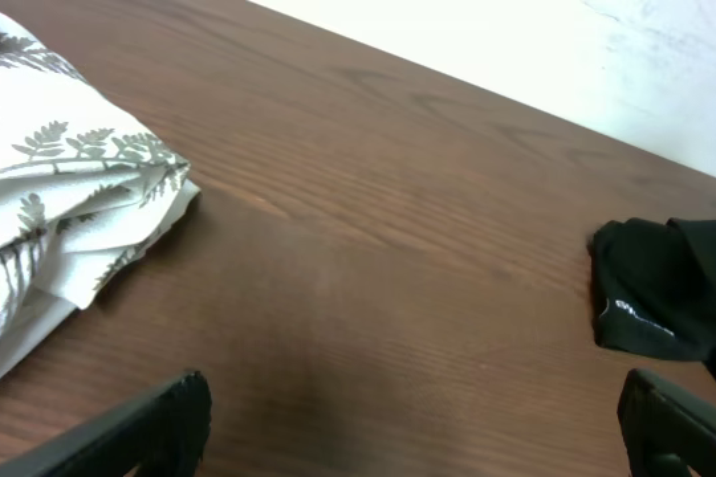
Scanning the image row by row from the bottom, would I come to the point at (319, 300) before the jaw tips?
no
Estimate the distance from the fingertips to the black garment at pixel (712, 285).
13 inches
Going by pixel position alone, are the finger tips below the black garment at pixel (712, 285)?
yes
